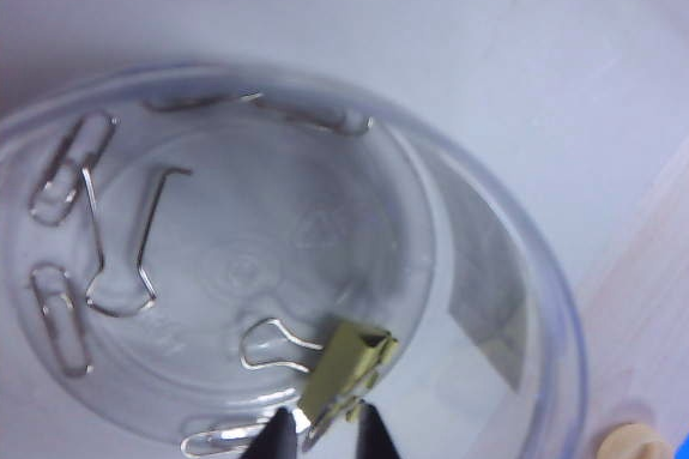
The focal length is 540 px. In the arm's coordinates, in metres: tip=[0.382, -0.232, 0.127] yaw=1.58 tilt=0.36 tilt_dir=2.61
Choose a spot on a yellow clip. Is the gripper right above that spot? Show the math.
Yellow clip: at (346, 375)
Where the gripper would land: (313, 317)
Gap right in the image: about 0.007 m
Gap up in the image: about -0.010 m
Image right, in the arm's axes = (cos(yaw), sin(yaw)) = (cos(1.58), sin(1.58)) = (-0.009, 1.000)
Image up, in the arm's axes = (-sin(yaw), cos(yaw)) = (-1.000, -0.009)
Move = gap right * image right + gap up * image up = 0.007 * (-0.009, 1.000) + (-0.010) * (-1.000, -0.009) = (0.010, 0.007) m
Target = tip + move = (0.382, -0.232) + (0.010, 0.007) = (0.392, -0.225) m
Length of the move = sqrt(0.010^2 + 0.007^2) = 0.012 m
Lined up (within 0.02 m)? 0.012 < 0.02, so yes
